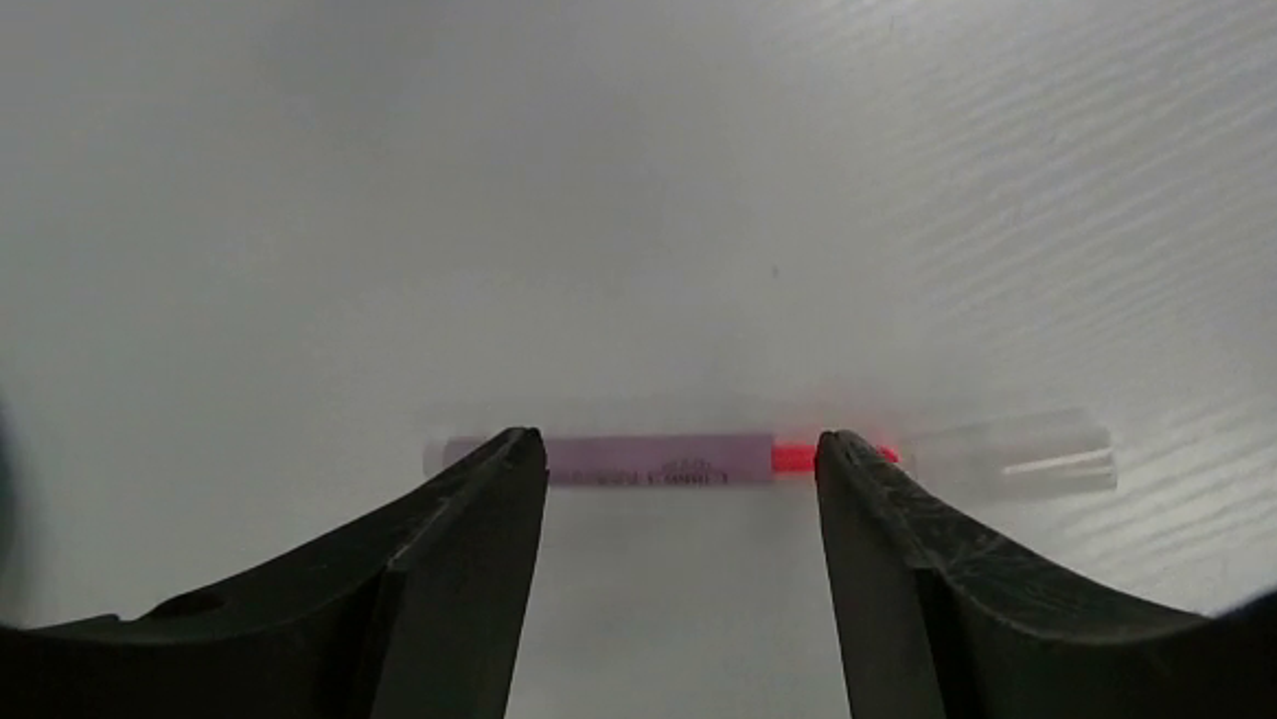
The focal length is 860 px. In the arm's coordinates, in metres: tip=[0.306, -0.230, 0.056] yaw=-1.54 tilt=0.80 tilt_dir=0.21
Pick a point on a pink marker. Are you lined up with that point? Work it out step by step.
Pink marker: pixel (658, 459)
Where the gripper would land if it went straight down: (711, 408)
Gap right in the image ≈ -0.011 m
Gap up in the image ≈ -0.012 m
Image right, in the arm's axes = (cos(yaw), sin(yaw)) = (cos(-1.54), sin(-1.54)) = (0.031, -1.000)
Image up, in the arm's axes = (-sin(yaw), cos(yaw)) = (1.000, 0.031)
Move = gap right × image right + gap up × image up = -0.011 × (0.031, -1.000) + (-0.012) × (1.000, 0.031) = (-0.012, 0.011) m
Goal = tip + move = (0.306, -0.230) + (-0.012, 0.011) = (0.294, -0.219) m
Length of the move = √((-0.012)² + 0.011²) = 0.016 m
Lined up (within 0.02 m)? 0.016 < 0.02, so yes
